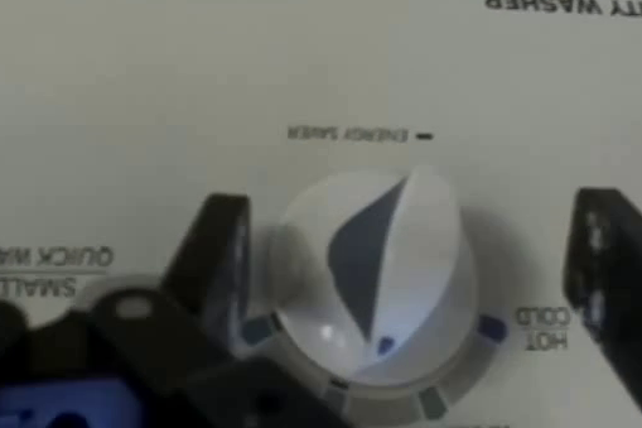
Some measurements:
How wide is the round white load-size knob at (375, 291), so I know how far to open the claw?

0.037 metres

